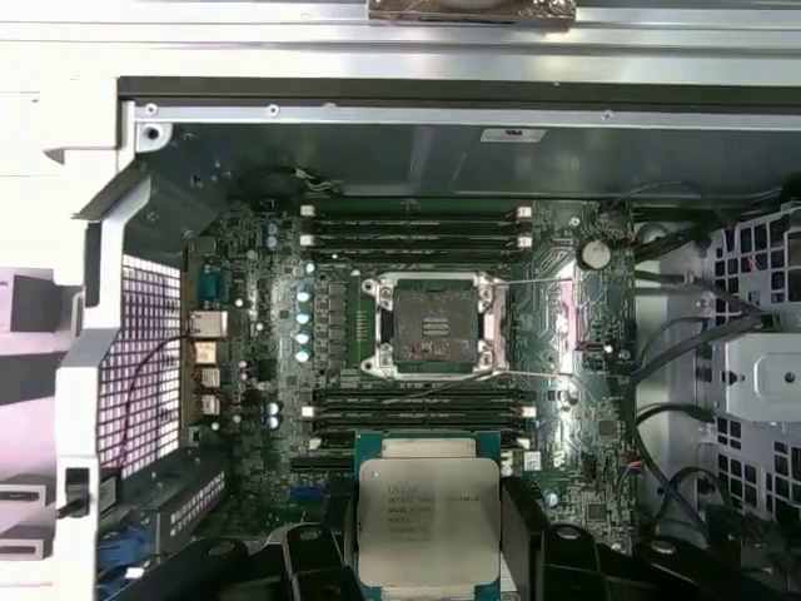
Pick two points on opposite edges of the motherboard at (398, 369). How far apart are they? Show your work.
Real span ~ 30.0 cm
Opposite edges: (186, 365), (624, 375)
Apparent span = sqrt((624 - 186)**2 + (375 - 365)**2) = 438 px
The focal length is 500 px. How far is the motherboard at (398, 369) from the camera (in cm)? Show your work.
Depth = focal length * real span / apparent span = 500 * 30.0 / 438 = 34.2 cm
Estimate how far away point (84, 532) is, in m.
0.194
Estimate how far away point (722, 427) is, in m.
0.351
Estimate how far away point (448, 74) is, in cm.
20.5
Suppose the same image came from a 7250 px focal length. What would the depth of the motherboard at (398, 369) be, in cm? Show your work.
Depth = focal length * real span / apparent span = 7250 * 30.0 / 438 = 496.6 cm
